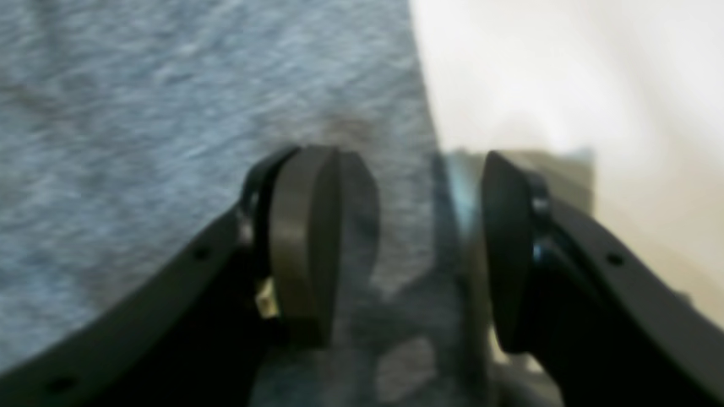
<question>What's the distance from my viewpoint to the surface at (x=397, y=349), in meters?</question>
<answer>0.113 meters</answer>
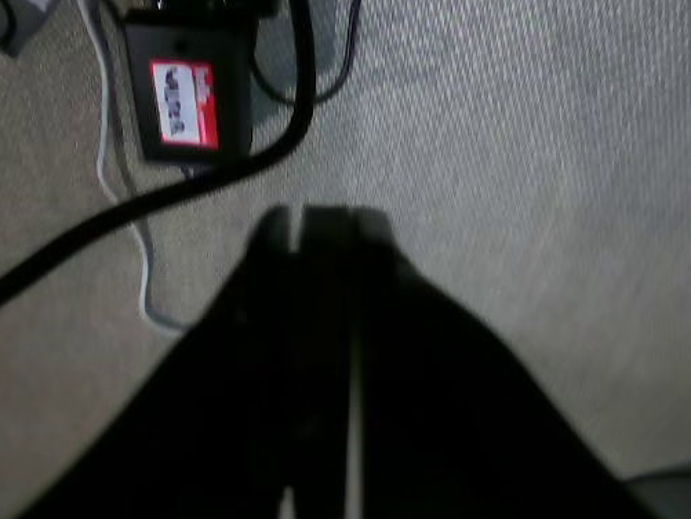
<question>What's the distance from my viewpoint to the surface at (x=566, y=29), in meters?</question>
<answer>0.535 meters</answer>
